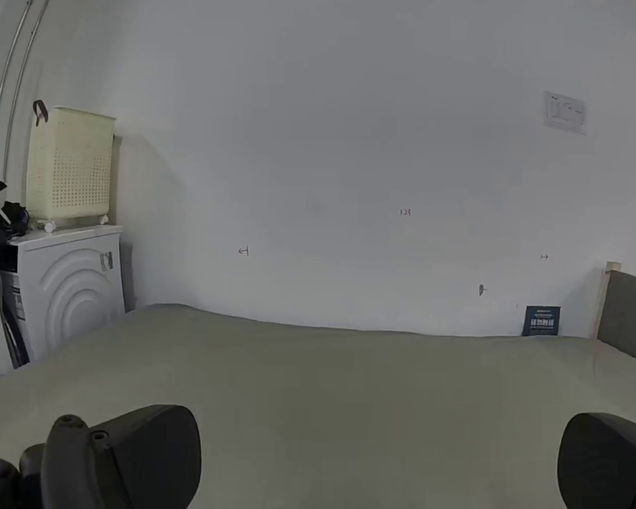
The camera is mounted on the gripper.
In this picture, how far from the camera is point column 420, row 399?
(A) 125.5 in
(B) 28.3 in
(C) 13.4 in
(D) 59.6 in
B
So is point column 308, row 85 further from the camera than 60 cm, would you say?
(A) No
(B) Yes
B
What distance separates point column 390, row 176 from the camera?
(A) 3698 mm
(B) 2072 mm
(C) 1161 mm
C
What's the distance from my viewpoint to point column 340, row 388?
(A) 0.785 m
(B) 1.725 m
A
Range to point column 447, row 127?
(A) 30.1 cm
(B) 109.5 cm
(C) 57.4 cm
B
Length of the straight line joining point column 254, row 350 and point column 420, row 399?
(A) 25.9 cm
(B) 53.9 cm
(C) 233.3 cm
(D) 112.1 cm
B
